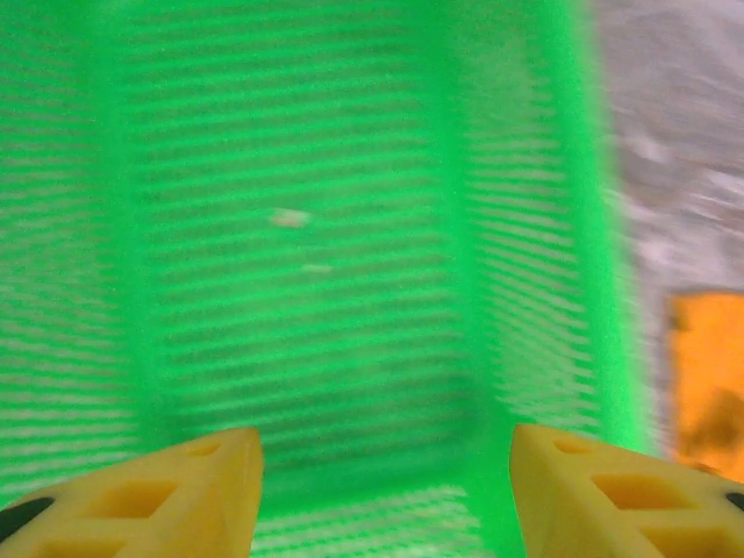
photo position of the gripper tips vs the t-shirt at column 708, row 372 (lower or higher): Lower.
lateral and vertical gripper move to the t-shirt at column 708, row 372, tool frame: Right 21 cm, down 11 cm.
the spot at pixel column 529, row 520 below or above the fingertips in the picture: Below.
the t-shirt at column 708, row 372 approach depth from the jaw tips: 17 cm.
